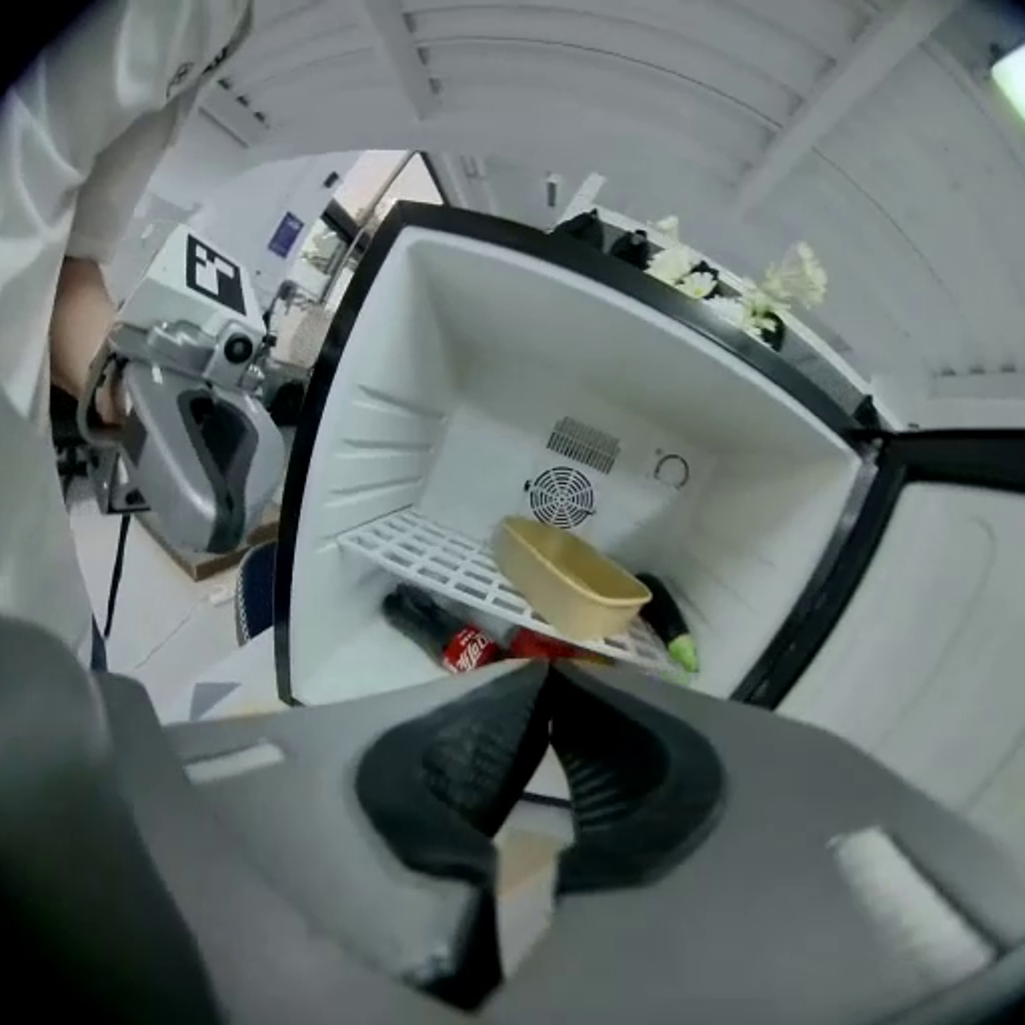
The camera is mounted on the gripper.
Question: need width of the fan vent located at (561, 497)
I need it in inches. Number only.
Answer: 3.3

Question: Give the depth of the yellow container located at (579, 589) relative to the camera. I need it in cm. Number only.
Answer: 23.6

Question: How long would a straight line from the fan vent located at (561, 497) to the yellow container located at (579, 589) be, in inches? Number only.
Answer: 7.0

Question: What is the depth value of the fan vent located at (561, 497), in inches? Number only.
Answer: 15.5

